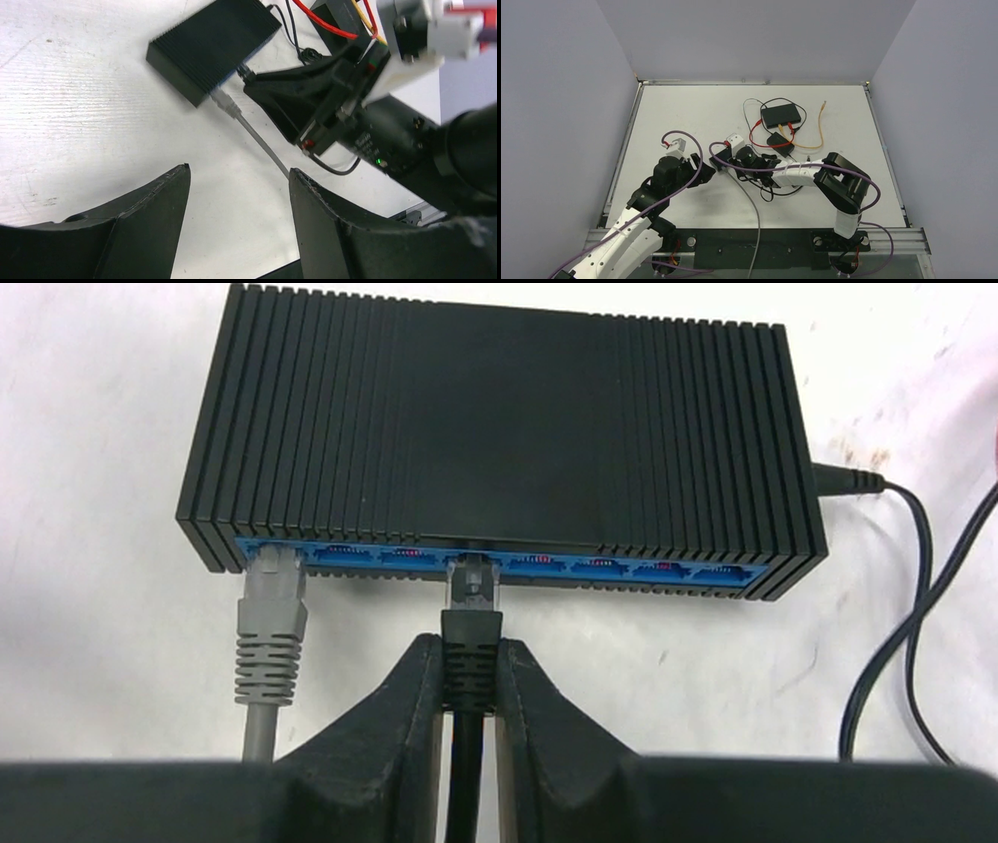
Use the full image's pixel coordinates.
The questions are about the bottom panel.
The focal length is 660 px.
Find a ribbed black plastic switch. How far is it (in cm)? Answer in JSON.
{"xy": [497, 420], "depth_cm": 14.9}
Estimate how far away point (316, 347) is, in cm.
15.2
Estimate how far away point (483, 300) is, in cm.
19.4
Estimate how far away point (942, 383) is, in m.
0.19
